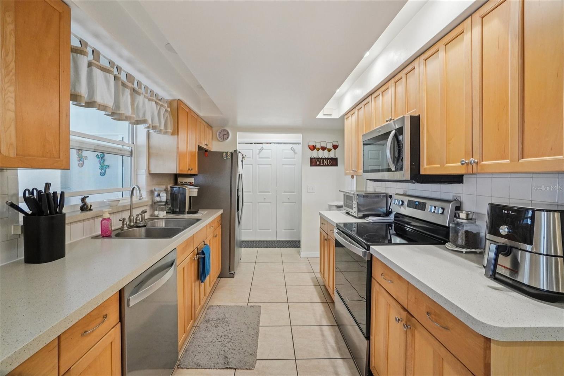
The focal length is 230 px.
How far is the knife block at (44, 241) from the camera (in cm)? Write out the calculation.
Edge pixels: (43, 215), (43, 263)
Physical span ≈ 24.7 cm
Apparent span = 263 − 215 = 48 px
Depth = focal length × physical span ÷ apparent span = 230 × 24.7 ÷ 48 = 118.4 cm
